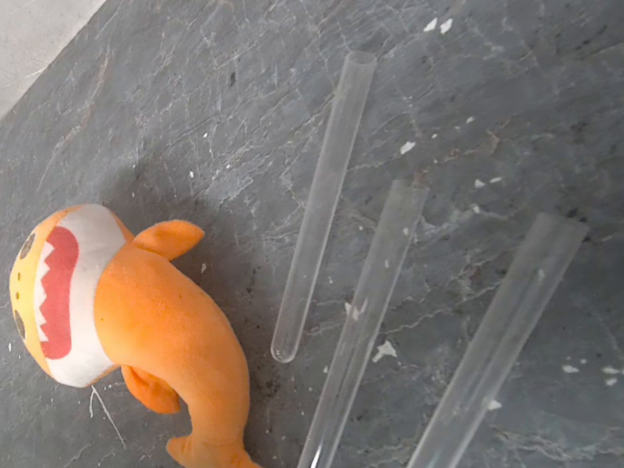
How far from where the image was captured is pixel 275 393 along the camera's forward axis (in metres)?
0.27

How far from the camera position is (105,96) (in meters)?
0.45

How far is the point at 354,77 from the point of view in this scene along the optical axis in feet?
0.90

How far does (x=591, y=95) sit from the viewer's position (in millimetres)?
223

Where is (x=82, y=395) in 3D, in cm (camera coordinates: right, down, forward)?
(-19.6, 13.0, 37.3)

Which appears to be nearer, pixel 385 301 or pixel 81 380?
pixel 385 301

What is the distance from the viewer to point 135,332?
254mm

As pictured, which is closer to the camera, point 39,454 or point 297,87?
point 297,87

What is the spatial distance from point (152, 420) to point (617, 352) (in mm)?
251

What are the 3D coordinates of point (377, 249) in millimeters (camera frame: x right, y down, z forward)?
(26, 8, 245)

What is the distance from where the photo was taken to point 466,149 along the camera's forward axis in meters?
0.24

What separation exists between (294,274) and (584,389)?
4.97 inches

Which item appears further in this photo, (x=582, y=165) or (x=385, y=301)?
(x=385, y=301)

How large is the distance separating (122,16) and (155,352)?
1.136ft

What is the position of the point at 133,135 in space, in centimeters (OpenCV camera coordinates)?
(-15.3, -8.1, 40.5)

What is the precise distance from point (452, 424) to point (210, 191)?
7.74 inches

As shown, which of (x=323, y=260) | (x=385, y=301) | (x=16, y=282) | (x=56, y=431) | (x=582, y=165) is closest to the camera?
(x=582, y=165)

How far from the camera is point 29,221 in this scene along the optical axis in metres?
0.51

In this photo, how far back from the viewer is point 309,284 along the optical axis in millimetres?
265

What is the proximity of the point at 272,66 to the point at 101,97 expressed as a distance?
22.7 cm

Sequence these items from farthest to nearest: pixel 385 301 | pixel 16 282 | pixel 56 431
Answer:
pixel 56 431 → pixel 16 282 → pixel 385 301

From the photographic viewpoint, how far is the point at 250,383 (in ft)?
0.91

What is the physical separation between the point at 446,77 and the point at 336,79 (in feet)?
0.19
